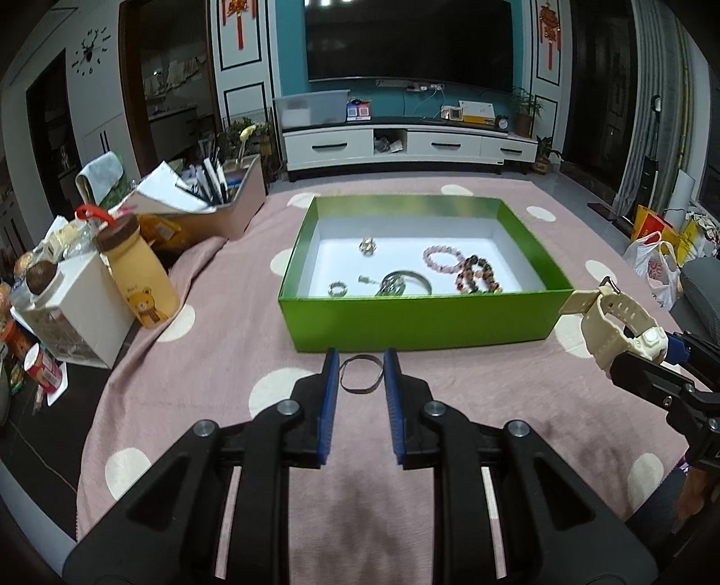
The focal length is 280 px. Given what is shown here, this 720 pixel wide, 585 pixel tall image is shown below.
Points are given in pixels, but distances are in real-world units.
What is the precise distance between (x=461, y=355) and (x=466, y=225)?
218 millimetres

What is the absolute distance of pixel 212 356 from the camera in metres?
0.258

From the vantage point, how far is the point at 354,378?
0.240m

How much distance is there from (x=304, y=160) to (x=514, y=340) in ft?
5.969

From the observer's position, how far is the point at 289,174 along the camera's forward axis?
181.4 cm

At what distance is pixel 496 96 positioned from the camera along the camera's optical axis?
175.5 cm

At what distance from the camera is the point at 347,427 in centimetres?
20.5

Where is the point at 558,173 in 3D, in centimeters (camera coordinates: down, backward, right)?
(-118.8, -221.2, 212.1)

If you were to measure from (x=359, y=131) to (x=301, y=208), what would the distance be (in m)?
1.450

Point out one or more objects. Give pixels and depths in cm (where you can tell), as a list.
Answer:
- pink bead bracelet [443,261]
- thin dark ring band [361,379]
- dark bead bracelet [476,279]
- silver bangle [400,281]
- green box [418,321]: 23.0 cm
- yellow bear bottle [137,274]: 24.6 cm

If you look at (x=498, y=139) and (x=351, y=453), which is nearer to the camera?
(x=351, y=453)

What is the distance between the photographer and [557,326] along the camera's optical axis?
269 millimetres

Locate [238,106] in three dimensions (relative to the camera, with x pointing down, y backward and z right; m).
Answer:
(-1.348, -1.620, -0.914)

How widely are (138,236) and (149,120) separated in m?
2.745

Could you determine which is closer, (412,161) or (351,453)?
(351,453)

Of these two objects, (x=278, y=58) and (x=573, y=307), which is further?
(x=278, y=58)

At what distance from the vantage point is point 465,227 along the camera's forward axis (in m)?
0.392

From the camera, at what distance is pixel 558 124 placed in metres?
1.885
